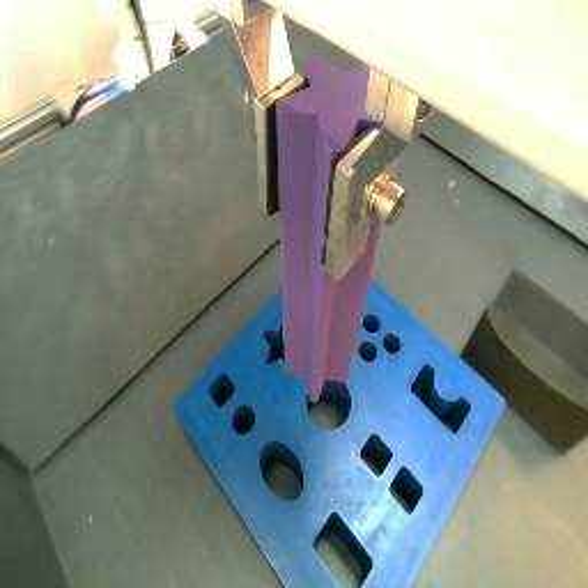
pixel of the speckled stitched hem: Not in frame
